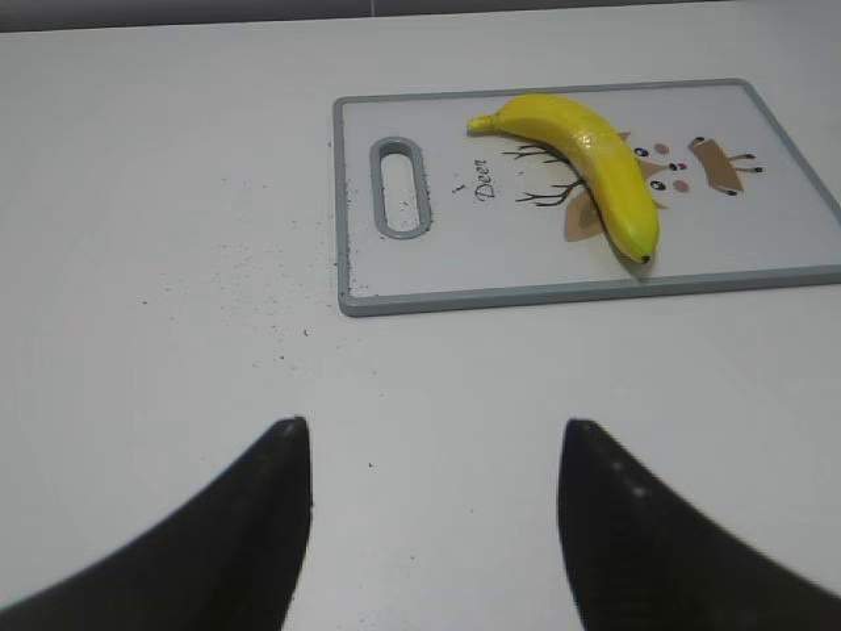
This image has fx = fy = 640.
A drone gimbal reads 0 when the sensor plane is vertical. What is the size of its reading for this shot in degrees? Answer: around 54°
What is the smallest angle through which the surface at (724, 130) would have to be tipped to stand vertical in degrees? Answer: around 89°
